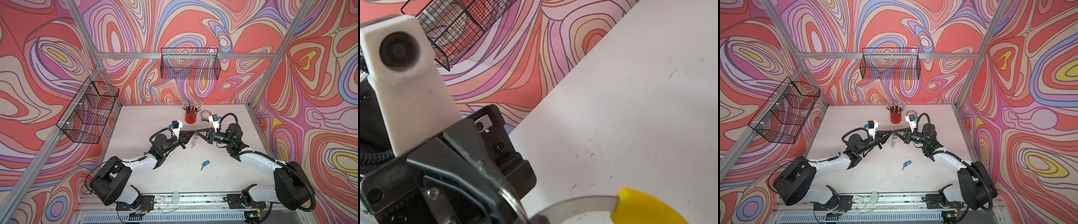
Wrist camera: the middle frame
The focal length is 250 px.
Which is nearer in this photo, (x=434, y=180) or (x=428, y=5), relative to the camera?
(x=434, y=180)

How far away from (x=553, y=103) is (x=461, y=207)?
0.55m

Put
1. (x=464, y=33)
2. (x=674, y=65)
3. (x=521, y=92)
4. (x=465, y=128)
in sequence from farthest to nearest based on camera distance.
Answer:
(x=521, y=92)
(x=464, y=33)
(x=674, y=65)
(x=465, y=128)

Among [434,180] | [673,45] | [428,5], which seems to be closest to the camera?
[434,180]

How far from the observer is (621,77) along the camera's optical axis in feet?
1.84

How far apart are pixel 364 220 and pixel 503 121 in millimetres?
324

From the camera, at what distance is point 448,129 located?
160 mm

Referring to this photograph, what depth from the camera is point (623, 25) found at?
2.328ft

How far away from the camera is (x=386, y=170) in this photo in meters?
0.14

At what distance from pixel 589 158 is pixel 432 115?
348mm

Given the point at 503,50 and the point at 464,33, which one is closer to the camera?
the point at 464,33

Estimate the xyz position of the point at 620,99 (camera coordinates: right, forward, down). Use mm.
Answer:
(165, 516, -26)

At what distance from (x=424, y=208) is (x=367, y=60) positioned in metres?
0.10

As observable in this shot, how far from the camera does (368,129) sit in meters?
0.20

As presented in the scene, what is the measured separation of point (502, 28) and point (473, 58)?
11.8 cm

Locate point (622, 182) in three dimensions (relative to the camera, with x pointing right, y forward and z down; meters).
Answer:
(0.126, 0.393, 0.097)

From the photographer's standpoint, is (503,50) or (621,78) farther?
(503,50)

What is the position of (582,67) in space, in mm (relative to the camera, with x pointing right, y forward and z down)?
(121, 715, -122)

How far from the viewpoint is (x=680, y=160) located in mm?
356

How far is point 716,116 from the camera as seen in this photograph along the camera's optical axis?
36.2 centimetres

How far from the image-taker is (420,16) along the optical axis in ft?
1.94

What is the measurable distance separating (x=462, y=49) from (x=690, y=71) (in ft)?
1.71

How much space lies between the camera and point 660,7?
642 millimetres
